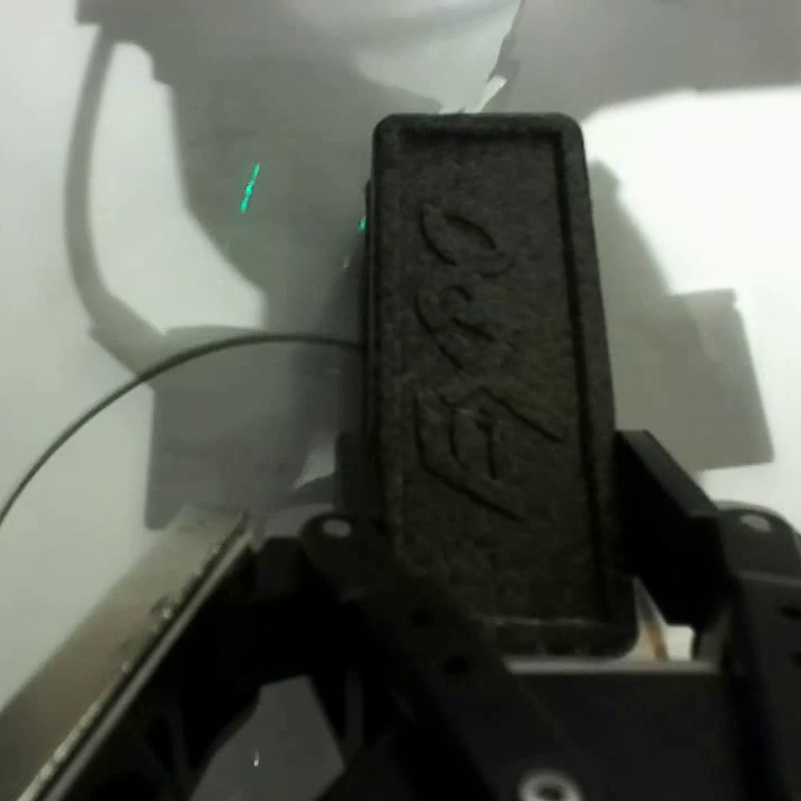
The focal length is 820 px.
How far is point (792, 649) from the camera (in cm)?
9.1
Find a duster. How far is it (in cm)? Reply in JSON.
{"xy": [486, 367], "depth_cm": 16.0}
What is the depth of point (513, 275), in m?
0.169
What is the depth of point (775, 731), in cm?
7.6
